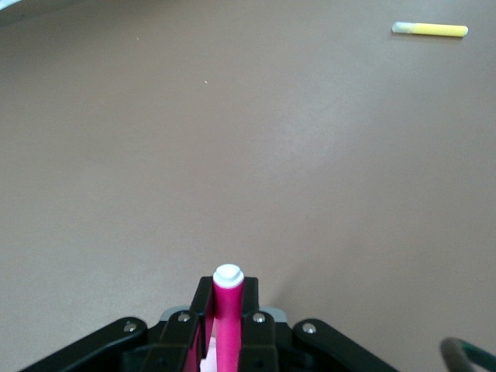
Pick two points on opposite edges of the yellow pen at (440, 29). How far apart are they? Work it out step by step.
True span ≈ 13.3 cm
Opposite edges: (392, 27), (467, 31)
Apparent span = √((467 − 392)² + (31 − 27)²) = 75 px
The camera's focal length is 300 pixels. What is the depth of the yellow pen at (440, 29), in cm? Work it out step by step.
Depth = focal length × true span / apparent span = 300 × 13.3 / 75 = 53.2 cm
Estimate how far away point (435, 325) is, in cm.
31.0
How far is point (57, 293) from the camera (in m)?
0.292
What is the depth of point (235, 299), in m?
0.143
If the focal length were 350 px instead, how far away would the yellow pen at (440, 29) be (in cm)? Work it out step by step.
Depth = focal length × true span / apparent span = 350 × 13.3 / 75 = 62.1 cm
